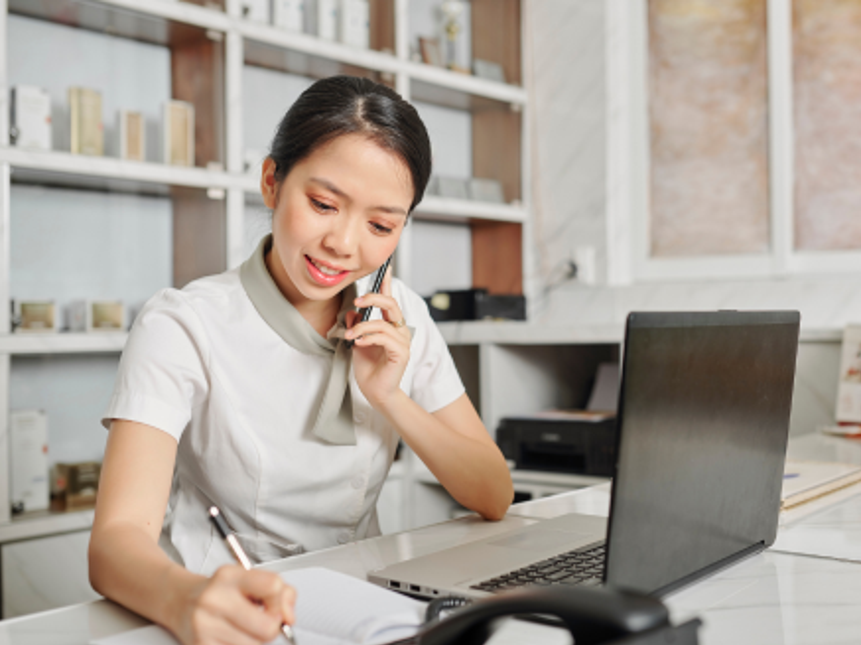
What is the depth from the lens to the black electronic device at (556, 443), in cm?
261.9
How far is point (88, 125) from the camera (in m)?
2.467
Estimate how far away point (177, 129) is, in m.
2.629
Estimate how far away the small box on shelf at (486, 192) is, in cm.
356.1
